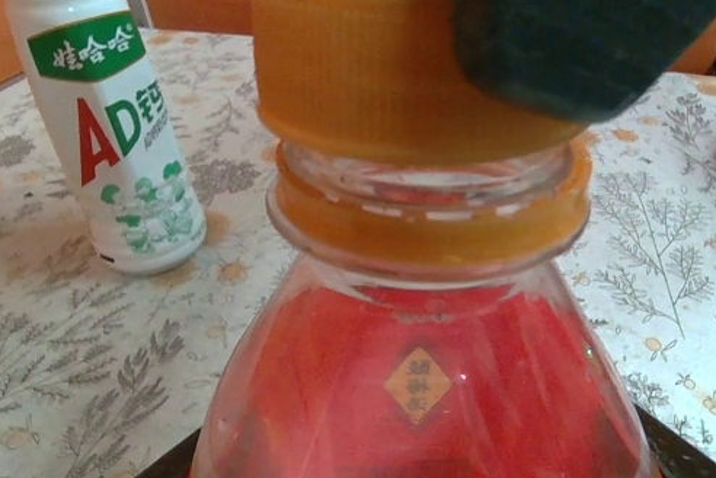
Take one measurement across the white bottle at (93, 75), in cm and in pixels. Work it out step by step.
Physical size ≈ 5.6 cm
Edges: (35, 98), (145, 55)
Apparent size = √((145 - 35)² + (98 - 55)²) = 118 px
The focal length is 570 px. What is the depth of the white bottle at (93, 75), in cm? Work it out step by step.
Depth = focal length · physical size / apparent size = 570 · 5.6 / 118 = 27.1 cm
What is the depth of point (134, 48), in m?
0.285
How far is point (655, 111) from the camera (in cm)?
51.4
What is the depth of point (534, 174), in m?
0.061
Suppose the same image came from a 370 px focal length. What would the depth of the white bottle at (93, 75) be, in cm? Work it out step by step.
Depth = focal length · physical size / apparent size = 370 · 5.6 / 118 = 17.6 cm
